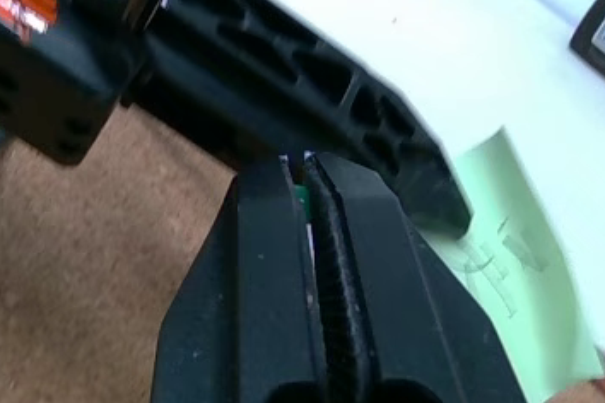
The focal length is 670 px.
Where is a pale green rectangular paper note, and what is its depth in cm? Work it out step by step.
Position in the image: (508, 262)
Opposite edges: (455, 162), (565, 388)
Size in the image = √((565 - 455)² + (388 - 162)²) = 251 px
Actual size ≈ 5.2 cm
Depth = focal length × actual size / size in the image = 670 × 5.2 / 251 = 13.9 cm
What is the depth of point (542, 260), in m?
0.139
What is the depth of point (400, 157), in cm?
12.9
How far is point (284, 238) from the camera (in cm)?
7.2
